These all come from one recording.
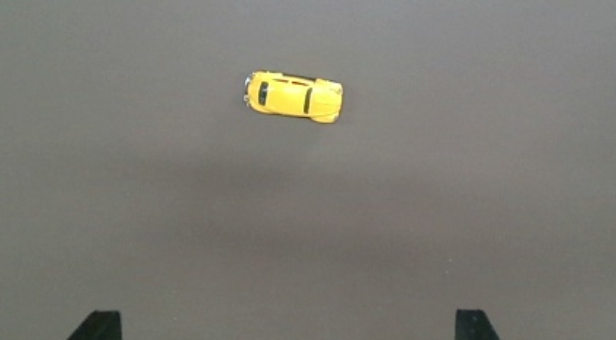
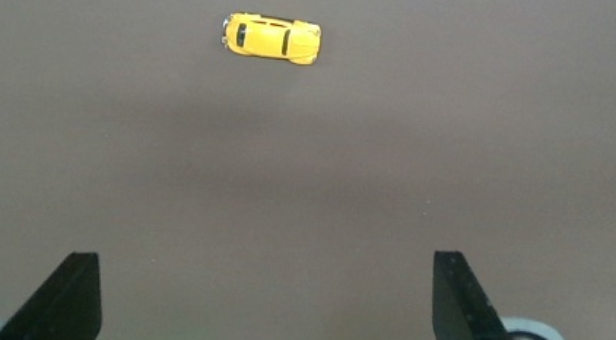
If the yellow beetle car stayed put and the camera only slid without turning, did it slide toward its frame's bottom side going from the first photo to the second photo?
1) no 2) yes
2)
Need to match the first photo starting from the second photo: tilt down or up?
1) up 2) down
1)
